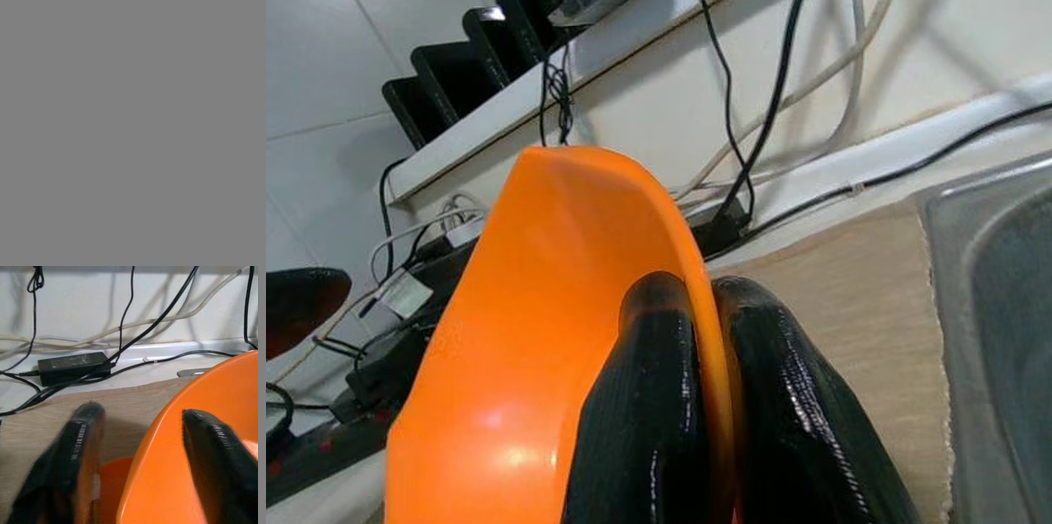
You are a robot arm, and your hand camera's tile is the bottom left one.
more distant of point column 20, row 437 / the black power brick seen at column 75, row 366 = black power brick seen at column 75, row 366
distance from camera to point column 72, row 315 (cm) = 41.6
camera range to point column 105, row 362 (cm) = 42.5
far object point column 34, row 359 vs point column 137, row 404 = point column 34, row 359
point column 186, row 286 depth value (cm) = 36.0
depth at point column 0, row 334 (cm) = 40.2
